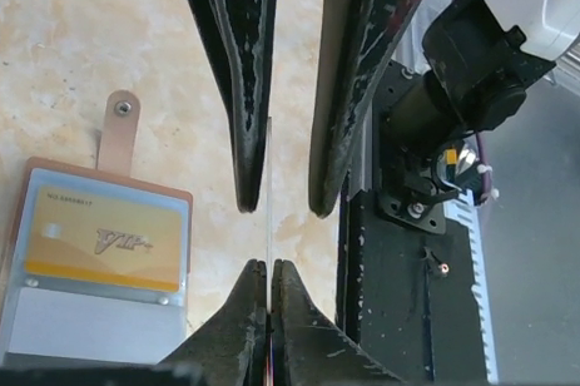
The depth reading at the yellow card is 12 inches.
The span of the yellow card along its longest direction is 3 inches.
